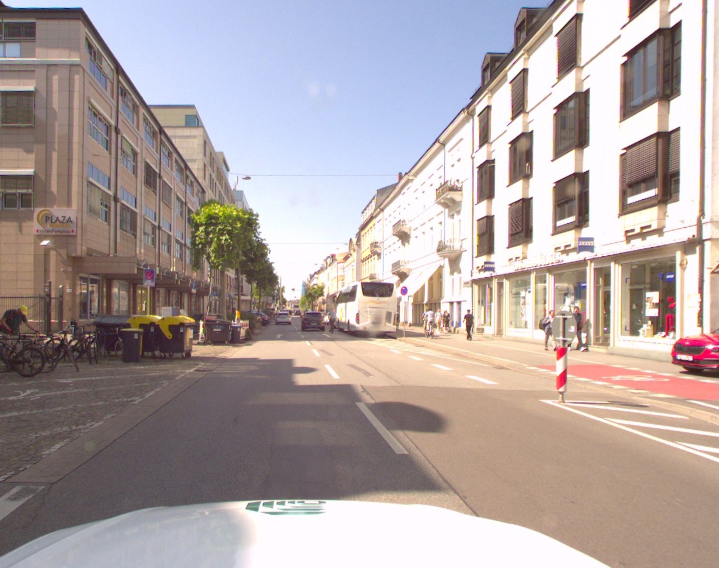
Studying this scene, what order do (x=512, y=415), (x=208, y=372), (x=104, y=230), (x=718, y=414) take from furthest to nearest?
1. (x=104, y=230)
2. (x=208, y=372)
3. (x=718, y=414)
4. (x=512, y=415)

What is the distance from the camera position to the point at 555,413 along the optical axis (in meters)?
7.87

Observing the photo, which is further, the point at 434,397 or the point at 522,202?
the point at 522,202

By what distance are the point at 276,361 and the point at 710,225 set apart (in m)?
13.0

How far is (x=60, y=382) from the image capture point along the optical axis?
9.84 m

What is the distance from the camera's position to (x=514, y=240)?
91.2ft

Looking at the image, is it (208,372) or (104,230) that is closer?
(208,372)

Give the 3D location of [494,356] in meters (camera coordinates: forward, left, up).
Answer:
(17.17, -4.26, -2.40)

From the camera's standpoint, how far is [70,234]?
78.9ft

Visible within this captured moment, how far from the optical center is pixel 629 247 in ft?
62.2

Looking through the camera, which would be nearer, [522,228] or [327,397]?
[327,397]

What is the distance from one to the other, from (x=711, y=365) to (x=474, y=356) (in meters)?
6.42

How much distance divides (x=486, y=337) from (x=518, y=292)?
3028 mm

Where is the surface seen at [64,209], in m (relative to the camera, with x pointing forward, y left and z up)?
(24.03, 15.50, 3.93)

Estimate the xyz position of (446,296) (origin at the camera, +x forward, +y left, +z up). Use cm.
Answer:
(3888, -617, -98)

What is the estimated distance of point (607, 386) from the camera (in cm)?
1155

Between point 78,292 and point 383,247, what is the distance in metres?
42.3

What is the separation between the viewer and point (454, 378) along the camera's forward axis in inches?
459

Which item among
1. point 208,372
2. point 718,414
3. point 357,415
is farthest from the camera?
point 208,372

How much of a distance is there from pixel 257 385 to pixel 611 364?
10.9 meters

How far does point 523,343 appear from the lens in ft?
80.4

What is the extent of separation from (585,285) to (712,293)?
20.4 feet

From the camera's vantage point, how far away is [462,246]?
35.7 meters
